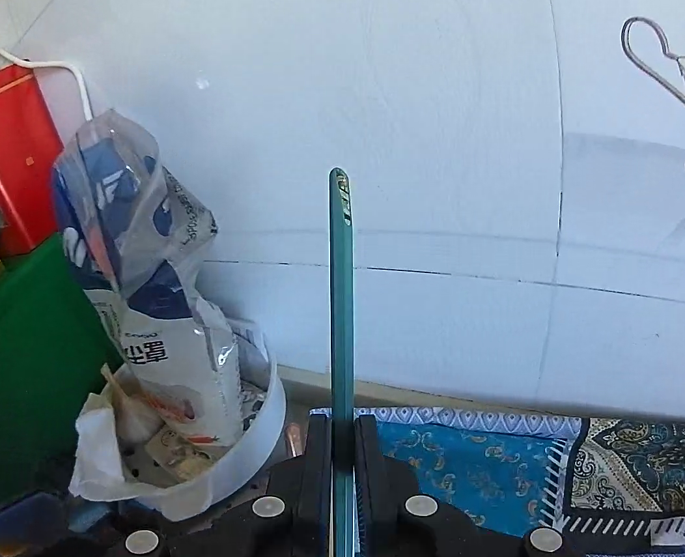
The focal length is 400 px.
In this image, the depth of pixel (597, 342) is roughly 229 millimeters.
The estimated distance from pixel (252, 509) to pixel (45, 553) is 53 millimeters.
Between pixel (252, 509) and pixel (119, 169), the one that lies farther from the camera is pixel (119, 169).
